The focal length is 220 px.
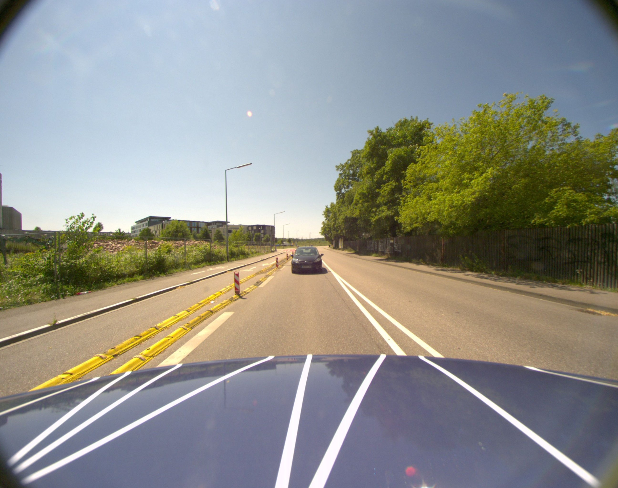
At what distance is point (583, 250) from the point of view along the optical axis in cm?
728

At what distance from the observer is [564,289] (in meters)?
7.43

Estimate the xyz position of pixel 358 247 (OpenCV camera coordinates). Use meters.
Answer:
(7.76, 0.15, 34.92)

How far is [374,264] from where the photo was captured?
58.7 ft

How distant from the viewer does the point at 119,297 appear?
23.1 feet

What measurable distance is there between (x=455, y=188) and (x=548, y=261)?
439 cm

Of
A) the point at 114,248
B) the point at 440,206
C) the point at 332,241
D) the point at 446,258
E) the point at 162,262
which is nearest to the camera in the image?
the point at 440,206

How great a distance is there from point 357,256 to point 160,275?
2039 cm

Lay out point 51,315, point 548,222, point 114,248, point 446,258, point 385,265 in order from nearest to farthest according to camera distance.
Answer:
point 51,315
point 548,222
point 446,258
point 385,265
point 114,248

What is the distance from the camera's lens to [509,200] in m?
9.09

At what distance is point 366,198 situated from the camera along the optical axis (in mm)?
19388

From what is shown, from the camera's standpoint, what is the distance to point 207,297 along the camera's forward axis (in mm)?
7162

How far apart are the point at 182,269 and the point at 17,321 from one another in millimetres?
8272

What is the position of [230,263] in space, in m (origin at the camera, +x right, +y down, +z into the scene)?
(-7.07, 1.51, 19.21)

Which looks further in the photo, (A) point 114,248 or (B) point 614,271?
(A) point 114,248

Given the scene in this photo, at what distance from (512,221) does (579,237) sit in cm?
311

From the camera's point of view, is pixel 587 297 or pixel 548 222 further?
pixel 548 222

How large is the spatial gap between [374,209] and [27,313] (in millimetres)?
19855

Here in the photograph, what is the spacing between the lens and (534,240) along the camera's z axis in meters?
8.75

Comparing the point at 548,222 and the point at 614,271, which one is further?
the point at 548,222

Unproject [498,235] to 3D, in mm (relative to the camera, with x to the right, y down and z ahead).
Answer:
(8871, -526, 10233)

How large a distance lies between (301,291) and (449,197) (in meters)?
8.75

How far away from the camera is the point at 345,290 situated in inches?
311
